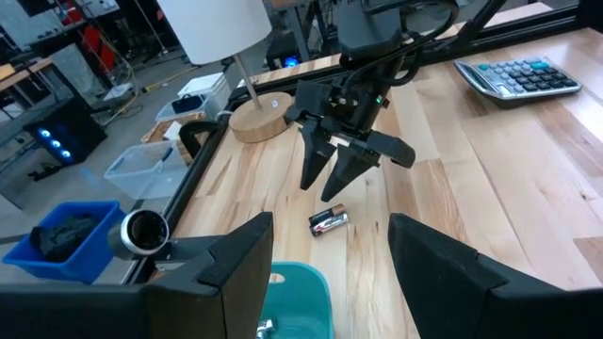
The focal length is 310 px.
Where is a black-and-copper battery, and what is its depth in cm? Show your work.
Pixel: (330, 219)
Opposite edges: (309, 227), (346, 212)
Apparent size = √((346 - 309)² + (227 - 212)²) = 40 px
True size ≈ 4.9 cm
Depth = focal length × true size / apparent size = 310 × 4.9 / 40 = 38.0 cm
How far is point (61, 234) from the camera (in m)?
1.887
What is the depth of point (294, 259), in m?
0.368
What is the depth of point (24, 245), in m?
1.906
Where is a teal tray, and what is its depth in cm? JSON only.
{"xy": [298, 298], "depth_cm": 28.6}
